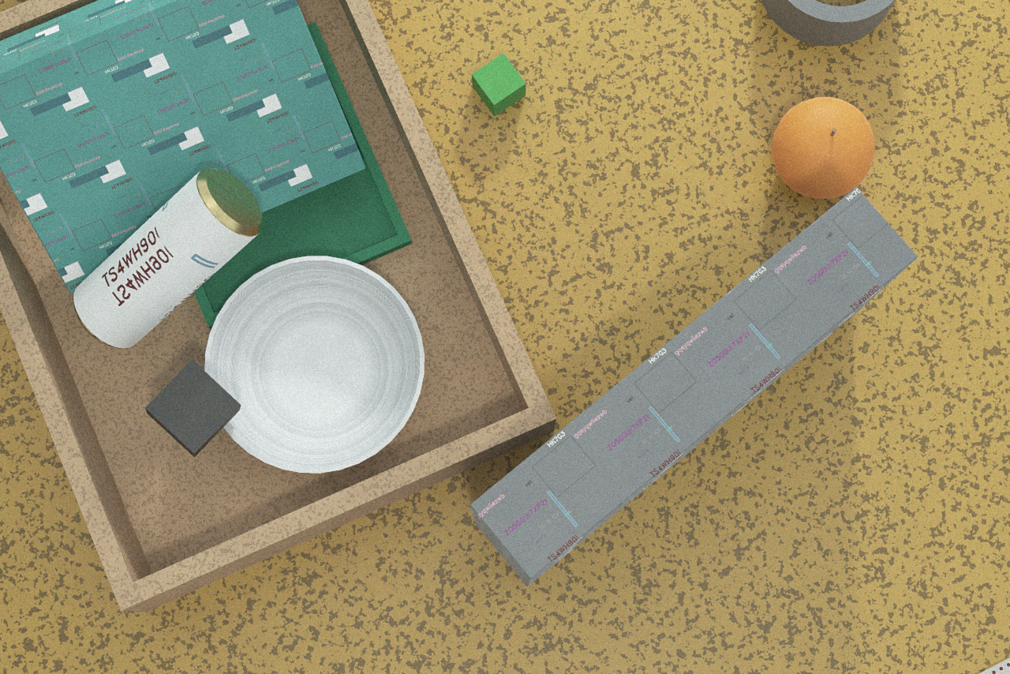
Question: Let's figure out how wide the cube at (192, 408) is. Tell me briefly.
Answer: To grasp the cube at (192, 408), the gripper must open about 0.043m.

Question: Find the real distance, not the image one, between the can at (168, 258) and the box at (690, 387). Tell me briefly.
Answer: The distance from the can at (168, 258) to the box at (690, 387) is 0.337m.

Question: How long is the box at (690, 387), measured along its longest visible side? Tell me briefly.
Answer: Along its longest axis, the box at (690, 387) measures 0.296m.

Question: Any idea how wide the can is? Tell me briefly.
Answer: Width-wise, the can comes in at 0.052m.

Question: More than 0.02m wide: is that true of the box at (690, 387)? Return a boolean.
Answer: true

